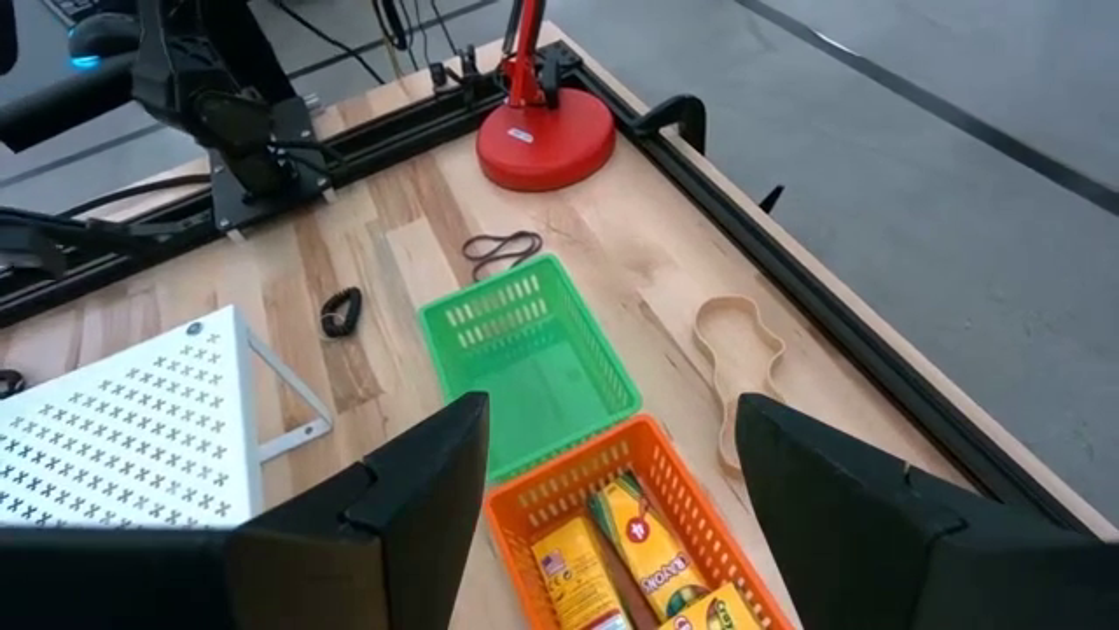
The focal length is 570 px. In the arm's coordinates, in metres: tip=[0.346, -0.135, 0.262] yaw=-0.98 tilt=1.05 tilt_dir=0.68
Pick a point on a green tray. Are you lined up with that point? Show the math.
Green tray: pixel (534, 359)
Going straight down, the gripper lands: below the picture
Error right in the picture ≈ -0.073 m
Error up in the picture ≈ 0.205 m
Picture right, in the arm's axes = (cos(yaw), sin(yaw)) = (cos(-0.98), sin(-0.98)) = (0.557, -0.830)
Picture up, in the arm's axes = (-sin(yaw), cos(yaw)) = (0.830, 0.557)
Move = error right × picture right + error up × picture up = -0.073 × (0.557, -0.830) + 0.205 × (0.830, 0.557) = (0.129, 0.175) m
Target = tip + move = (0.346, -0.135) + (0.129, 0.175) = (0.475, 0.040) m
Distance to move = √(0.129² + 0.175²) = 0.217 m
Lined up (within 0.02 m)? 0.217 ≥ 0.02, so no
